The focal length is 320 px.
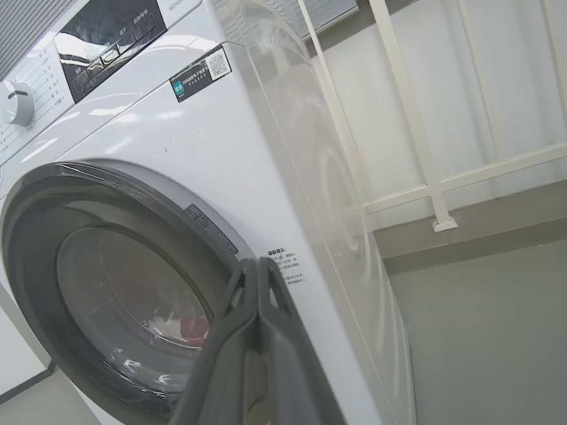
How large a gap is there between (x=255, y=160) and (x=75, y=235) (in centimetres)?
30.1

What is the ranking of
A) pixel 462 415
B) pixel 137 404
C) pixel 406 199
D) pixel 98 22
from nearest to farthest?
1. pixel 98 22
2. pixel 137 404
3. pixel 462 415
4. pixel 406 199

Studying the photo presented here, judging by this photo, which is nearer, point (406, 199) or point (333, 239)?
point (333, 239)

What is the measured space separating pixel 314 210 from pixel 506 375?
55.9 centimetres

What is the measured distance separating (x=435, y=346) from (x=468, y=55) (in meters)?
0.791

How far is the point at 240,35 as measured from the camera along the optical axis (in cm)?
29.9

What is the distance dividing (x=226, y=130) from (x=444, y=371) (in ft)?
2.208

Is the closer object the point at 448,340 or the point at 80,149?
the point at 80,149

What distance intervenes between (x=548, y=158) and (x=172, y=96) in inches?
42.19

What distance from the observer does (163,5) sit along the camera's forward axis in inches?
10.82

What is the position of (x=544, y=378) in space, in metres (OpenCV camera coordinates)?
(0.461, 0.295, 0.584)

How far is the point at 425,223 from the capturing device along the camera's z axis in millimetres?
1137

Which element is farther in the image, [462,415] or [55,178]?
[462,415]

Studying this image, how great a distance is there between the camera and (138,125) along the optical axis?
315 millimetres

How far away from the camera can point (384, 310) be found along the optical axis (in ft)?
1.746

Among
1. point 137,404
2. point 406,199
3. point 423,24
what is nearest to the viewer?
point 137,404

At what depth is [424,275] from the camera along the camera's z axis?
0.996m

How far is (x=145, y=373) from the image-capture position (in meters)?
0.498

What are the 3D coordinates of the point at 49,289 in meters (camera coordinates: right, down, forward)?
(-0.377, 0.125, 0.459)

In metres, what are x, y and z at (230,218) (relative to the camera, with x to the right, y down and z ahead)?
(-0.055, 0.007, 0.324)

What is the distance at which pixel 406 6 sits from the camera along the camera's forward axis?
3.023 ft

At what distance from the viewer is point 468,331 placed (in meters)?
0.746

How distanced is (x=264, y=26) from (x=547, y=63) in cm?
92.4
